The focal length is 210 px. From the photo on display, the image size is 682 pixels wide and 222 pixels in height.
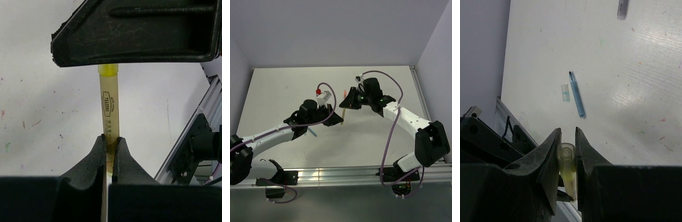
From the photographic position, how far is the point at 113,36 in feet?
0.345

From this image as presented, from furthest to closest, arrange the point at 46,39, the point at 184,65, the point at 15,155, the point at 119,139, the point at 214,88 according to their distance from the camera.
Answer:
the point at 214,88
the point at 184,65
the point at 46,39
the point at 15,155
the point at 119,139

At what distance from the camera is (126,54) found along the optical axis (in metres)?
0.109

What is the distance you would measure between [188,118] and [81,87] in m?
0.298

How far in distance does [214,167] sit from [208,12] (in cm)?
53.1

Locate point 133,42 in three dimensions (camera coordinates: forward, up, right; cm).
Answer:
(10.7, 3.5, 1.1)

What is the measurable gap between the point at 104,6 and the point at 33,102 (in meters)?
0.211

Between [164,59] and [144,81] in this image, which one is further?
[144,81]

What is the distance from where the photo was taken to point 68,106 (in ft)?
1.026

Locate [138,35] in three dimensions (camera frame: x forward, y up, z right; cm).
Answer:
(10.6, 3.8, 1.4)

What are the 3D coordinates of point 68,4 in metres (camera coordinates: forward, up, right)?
(0.345, 0.171, -0.068)

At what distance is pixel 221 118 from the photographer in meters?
0.615

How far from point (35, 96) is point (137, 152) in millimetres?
202

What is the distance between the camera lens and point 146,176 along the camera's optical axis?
81mm

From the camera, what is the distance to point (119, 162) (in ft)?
0.313

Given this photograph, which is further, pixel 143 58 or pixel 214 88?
pixel 214 88

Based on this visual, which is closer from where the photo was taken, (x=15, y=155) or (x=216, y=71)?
(x=15, y=155)

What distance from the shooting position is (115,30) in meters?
0.104

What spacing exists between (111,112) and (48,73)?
200mm

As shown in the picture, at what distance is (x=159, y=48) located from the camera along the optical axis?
10.9 cm

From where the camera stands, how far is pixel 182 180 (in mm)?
432

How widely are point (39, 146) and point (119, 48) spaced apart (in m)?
0.210

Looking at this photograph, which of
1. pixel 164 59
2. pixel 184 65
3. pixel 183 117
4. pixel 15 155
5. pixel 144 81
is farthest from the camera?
pixel 184 65
